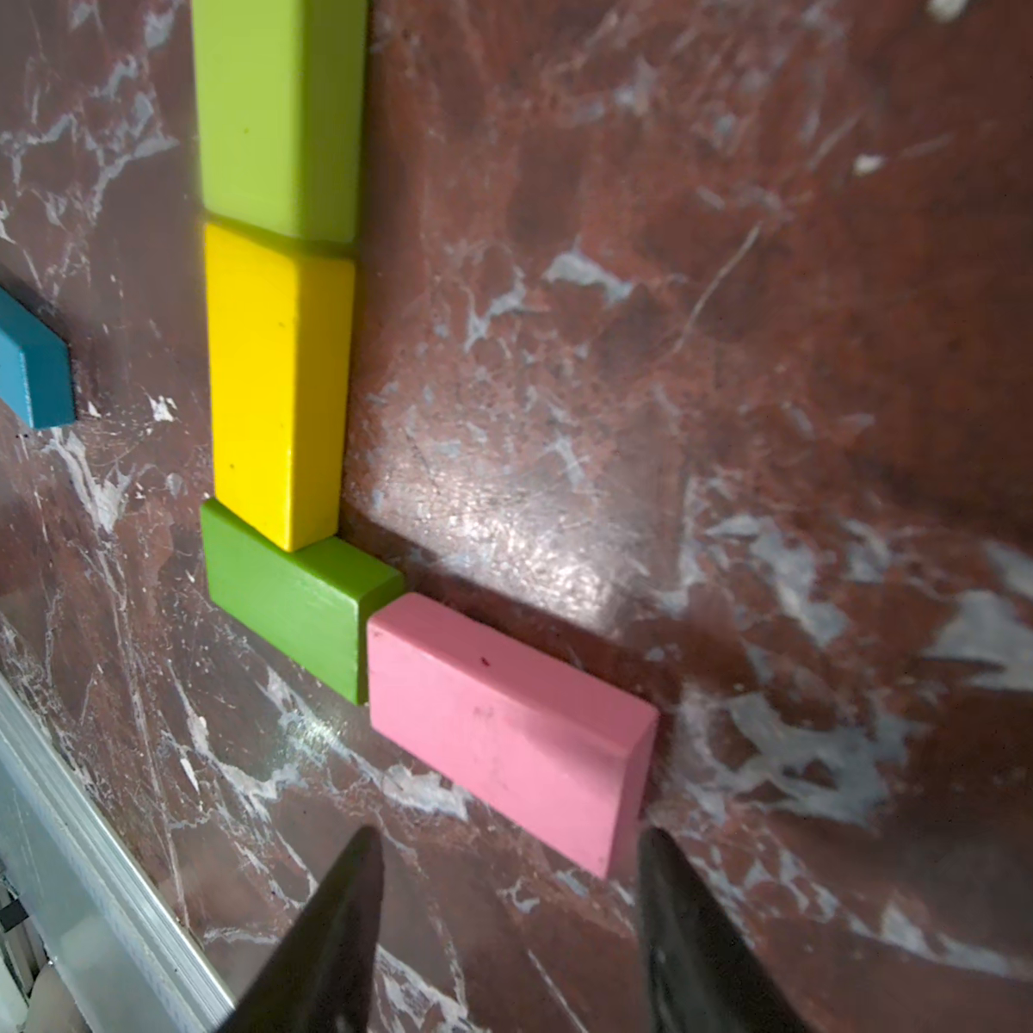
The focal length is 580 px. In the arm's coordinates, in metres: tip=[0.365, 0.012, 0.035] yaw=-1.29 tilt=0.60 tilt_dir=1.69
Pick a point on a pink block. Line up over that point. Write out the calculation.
Pink block: pixel (509, 743)
Going straight down, the gripper lands at: (554, 791)
Error right in the picture ≈ -0.010 m
Error up in the picture ≈ 0.006 m
Picture right, in the arm's axes = (cos(yaw), sin(yaw)) = (cos(-1.29), sin(-1.29)) = (0.277, -0.961)
Picture up, in the arm's axes = (-sin(yaw), cos(yaw)) = (0.961, 0.277)
Move = error right * picture right + error up * picture up = -0.010 * (0.277, -0.961) + 0.006 * (0.961, 0.277) = (0.003, 0.011) m
Goal = tip + move = (0.365, 0.012) + (0.003, 0.011) = (0.368, 0.023) m
Distance to move = sqrt(0.003^2 + 0.011^2) = 0.011 m
Lined up before the move (within 0.02 m)? 0.011 < 0.02, so yes
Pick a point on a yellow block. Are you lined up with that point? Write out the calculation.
Yellow block: pixel (276, 386)
Going straight down, the gripper lands at: (554, 791)
Error right in the picture ≈ -0.068 m
Error up in the picture ≈ 0.062 m
Picture right, in the arm's axes = (cos(yaw), sin(yaw)) = (cos(-1.29), sin(-1.29)) = (0.277, -0.961)
Picture up, in the arm's axes = (-sin(yaw), cos(yaw)) = (0.961, 0.277)
Move = error right * picture right + error up * picture up = -0.068 * (0.277, -0.961) + 0.062 * (0.961, 0.277) = (0.041, 0.083) m
Goal = tip + move = (0.365, 0.012) + (0.041, 0.083) = (0.406, 0.095) m
Distance to move = sqrt(0.041^2 + 0.083^2) = 0.093 m
Lined up (within 0.02 m)? 0.093 >= 0.02, so no
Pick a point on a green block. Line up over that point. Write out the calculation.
Green block: pixel (299, 600)
Going straight down, the gripper lands at: (554, 791)
Error right in the picture ≈ -0.071 m
Error up in the picture ≈ 0.015 m
Picture right, in the arm's axes = (cos(yaw), sin(yaw)) = (cos(-1.29), sin(-1.29)) = (0.277, -0.961)
Picture up, in the arm's axes = (-sin(yaw), cos(yaw)) = (0.961, 0.277)
Move = error right * picture right + error up * picture up = -0.071 * (0.277, -0.961) + 0.015 * (0.961, 0.277) = (-0.005, 0.072) m
Goal = tip + move = (0.365, 0.012) + (-0.005, 0.072) = (0.360, 0.084) m
Distance to move = sqrt((-0.005)^2 + 0.072^2) = 0.072 m
Lined up before the move (within 0.02 m)? 0.072 >= 0.02, so no
